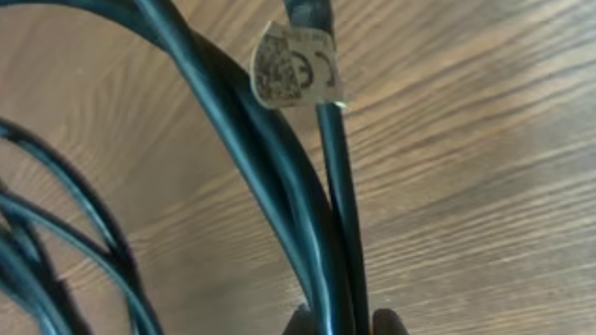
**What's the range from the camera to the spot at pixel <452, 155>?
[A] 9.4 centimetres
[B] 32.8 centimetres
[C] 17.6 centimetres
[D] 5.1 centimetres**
[B] 32.8 centimetres

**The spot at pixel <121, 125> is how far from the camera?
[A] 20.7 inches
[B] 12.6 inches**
[A] 20.7 inches

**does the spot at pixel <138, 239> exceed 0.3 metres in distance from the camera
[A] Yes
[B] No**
[A] Yes

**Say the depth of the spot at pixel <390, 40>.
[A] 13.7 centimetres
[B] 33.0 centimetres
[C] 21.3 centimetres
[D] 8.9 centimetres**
[B] 33.0 centimetres

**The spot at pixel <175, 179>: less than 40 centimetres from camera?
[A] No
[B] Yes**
[A] No

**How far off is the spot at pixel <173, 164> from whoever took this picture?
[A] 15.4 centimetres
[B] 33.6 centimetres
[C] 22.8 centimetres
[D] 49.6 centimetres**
[D] 49.6 centimetres

